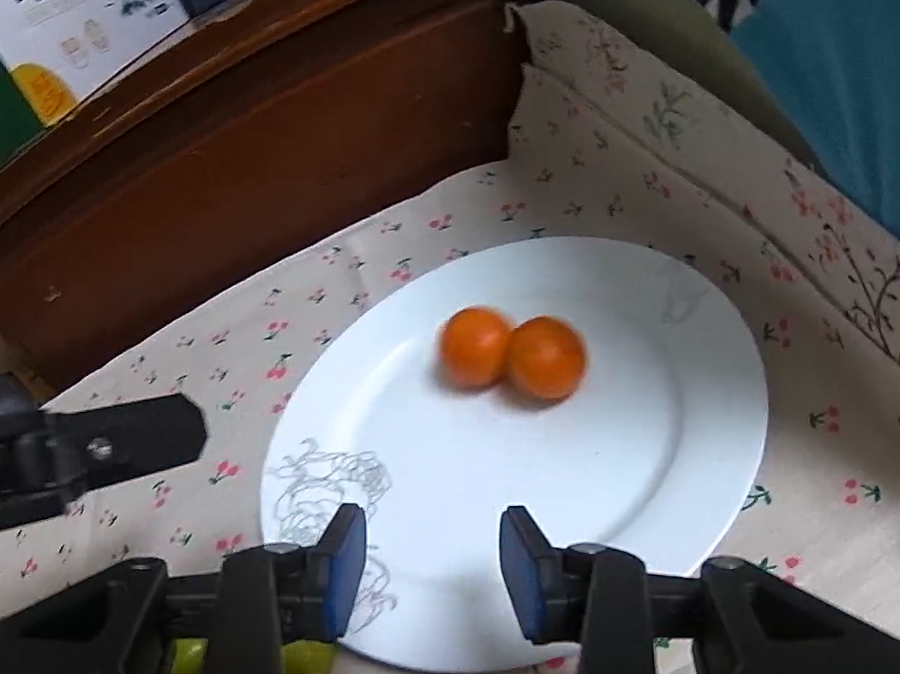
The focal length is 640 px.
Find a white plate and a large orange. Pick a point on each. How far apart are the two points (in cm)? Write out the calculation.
White plate: pixel (647, 460), depth: about 21.2 cm
Large orange: pixel (547, 355), depth: about 24.1 cm
Difference across the image: about 4.8 cm
Depth difference = 24.1 - 21.2 = 2.9 cm
Straight-line distance = sqrt(difference across the image^2 + depth difference^2) = sqrt(4.8^2 + 2.9^2) = 5.6 cm
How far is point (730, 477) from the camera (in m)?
0.18
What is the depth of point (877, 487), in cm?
16.5
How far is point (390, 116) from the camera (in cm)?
37.4
